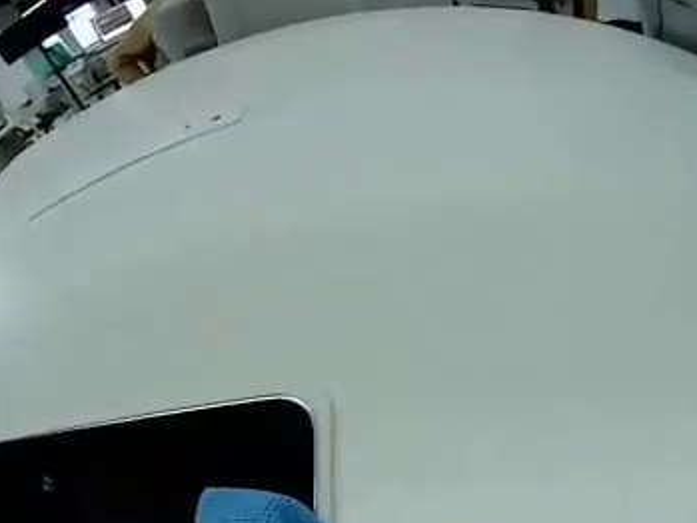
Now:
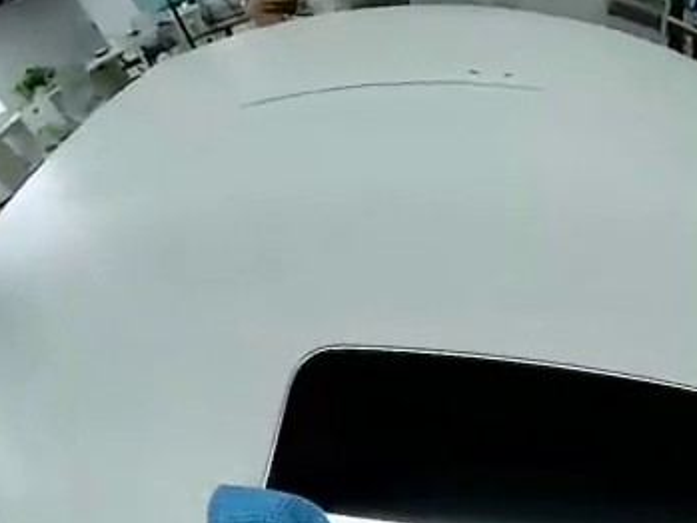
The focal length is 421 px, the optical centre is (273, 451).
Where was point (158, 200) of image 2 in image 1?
out of view
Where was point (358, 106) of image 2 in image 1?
[78, 206]
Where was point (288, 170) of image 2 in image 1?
[13, 294]
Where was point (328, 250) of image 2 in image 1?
[7, 366]
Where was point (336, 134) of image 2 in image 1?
[50, 246]
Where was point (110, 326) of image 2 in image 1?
out of view
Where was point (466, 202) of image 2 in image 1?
[90, 291]
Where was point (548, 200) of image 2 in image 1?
[152, 257]
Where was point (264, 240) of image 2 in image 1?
out of view
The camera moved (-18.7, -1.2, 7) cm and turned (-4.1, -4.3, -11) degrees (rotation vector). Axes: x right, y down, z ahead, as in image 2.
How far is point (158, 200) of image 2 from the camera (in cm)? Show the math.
Same point in image 1: out of view, so can't triangulate
Estimated depth ~ 27.5 cm
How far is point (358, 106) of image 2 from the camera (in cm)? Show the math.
Same point in image 1: (78, 206)
Lens distortion: too large to triangulate
Estimated depth ~ 25.5 cm
